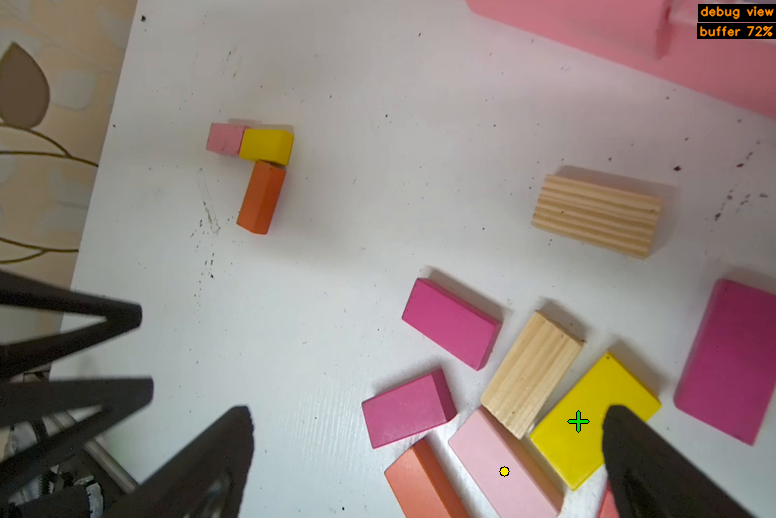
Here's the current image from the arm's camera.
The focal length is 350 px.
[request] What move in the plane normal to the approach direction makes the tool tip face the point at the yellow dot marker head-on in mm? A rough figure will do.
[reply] Right: 45 millimetres / down: 109 millimetres.
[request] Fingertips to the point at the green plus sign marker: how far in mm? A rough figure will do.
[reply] 125 millimetres.
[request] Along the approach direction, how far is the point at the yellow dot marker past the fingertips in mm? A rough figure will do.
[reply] 56 millimetres.
